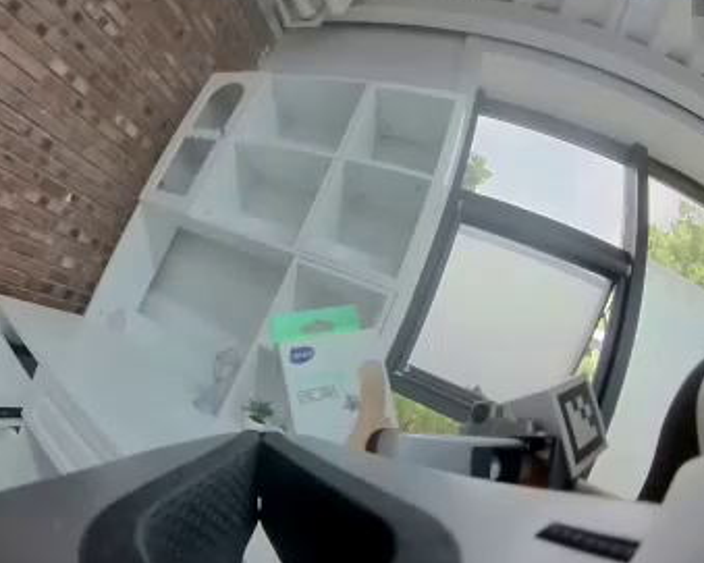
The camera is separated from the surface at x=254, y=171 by 115.7 cm.
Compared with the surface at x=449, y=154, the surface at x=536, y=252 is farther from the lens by 52.6 cm.
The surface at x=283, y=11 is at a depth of 133.3 cm.
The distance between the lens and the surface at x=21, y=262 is 68.5 cm.
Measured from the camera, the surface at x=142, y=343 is 101.7 cm away.
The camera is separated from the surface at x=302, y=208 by 116.0 cm.
